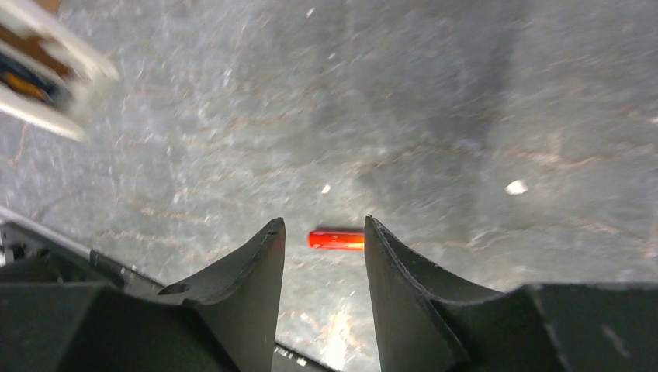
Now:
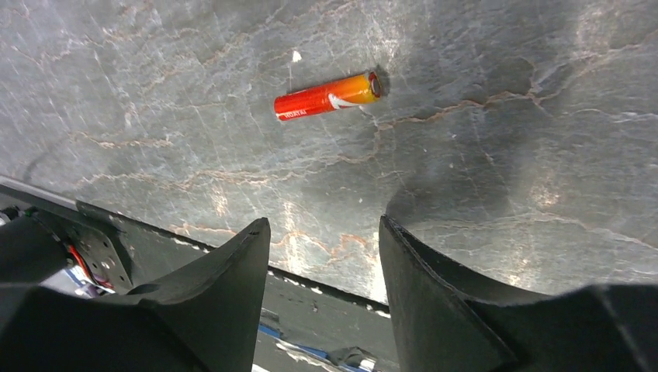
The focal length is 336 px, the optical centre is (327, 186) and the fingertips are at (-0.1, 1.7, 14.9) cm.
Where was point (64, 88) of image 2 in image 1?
[127, 163]
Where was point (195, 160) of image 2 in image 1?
[224, 239]
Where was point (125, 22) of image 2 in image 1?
[202, 136]
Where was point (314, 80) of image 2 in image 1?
[334, 207]
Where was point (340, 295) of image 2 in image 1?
[319, 369]
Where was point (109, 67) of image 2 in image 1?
[177, 160]
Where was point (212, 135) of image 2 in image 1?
[247, 224]
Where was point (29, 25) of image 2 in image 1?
[121, 117]
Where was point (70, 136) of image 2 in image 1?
[114, 197]
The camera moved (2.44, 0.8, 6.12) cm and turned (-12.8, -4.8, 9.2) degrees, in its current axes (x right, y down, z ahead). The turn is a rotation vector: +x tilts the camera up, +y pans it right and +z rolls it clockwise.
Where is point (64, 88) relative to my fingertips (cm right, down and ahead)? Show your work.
Same point in image 1: (127, 163)
Lens distortion: small
Without the rotation = (127, 163) rotated by (12.8, 4.8, -9.2) degrees = (151, 119)
Parallax in x = 151 − 64 = 87 px
Pixels from centre = 151 − 327 = -176 px
Depth = (focal length × move right − pixels from centre × move ahead) ÷ parallax = (336 × 2.44 − (-176) × 6.12) ÷ 87 = (819.84 − (-1077.12)) ÷ 87 = 1896.96 ÷ 87 = 21.8 cm
Right of the camera ≈ -17.3 cm
Down from the camera ≈ -6.4 cm
From the fingertips = (right, down, depth) − fingertips = (-17.3, -6.4, 21.8) − (-0.1, 1.7, 14.9) = (-17.2, -8.1, 6.9) cm
Would the fingertips close on that exact spot? no
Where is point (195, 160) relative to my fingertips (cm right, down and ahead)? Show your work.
Same point in image 1: (224, 239)
Lens distortion: small
Without the rotation = (224, 239) rotated by (12.8, 4.8, -9.2) degrees = (259, 176)
Parallax in x = 259 − 195 = 64 px
Pixels from centre = 259 − 327 = -68 px
Depth = (focal length × move right − pixels from centre × move ahead) ÷ parallax = (336 × 2.44 − (-68) × 6.12) ÷ 64 = (819.84 − (-416.16)) ÷ 64 = 1236 ÷ 64 = 19.3 cm
Right of the camera = (x − centre x) × depth ÷ focal length = (195 − 327) × 19.3 ÷ 336 = -7.6 cm
Down from the camera = (y − centre y) × depth ÷ focal length = (160 − 186) × 19.3 ÷ 336 = -1.5 cm
From the fingertips = (right, down, depth) − fingertips = (-7.6, -1.5, 19.3) − (-0.1, 1.7, 14.9) = (-7.5, -3.2, 4.4) cm
Would the fingertips close on that exact spot? no
